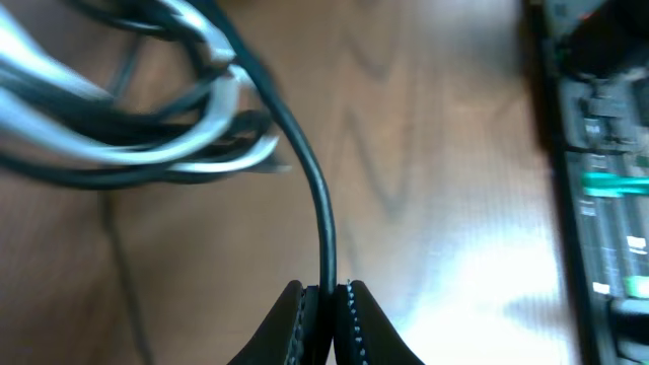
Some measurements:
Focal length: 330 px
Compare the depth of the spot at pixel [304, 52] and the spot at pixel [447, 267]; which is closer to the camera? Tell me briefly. That's the spot at pixel [447, 267].
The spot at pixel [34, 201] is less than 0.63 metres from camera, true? yes
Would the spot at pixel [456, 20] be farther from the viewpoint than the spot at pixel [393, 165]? yes
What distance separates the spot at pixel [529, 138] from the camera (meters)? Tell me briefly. 0.327 metres.
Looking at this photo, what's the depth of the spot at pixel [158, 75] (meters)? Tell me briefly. 0.319 metres from the camera.
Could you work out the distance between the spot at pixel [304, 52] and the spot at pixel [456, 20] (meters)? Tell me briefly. That's roughly 0.175 metres.
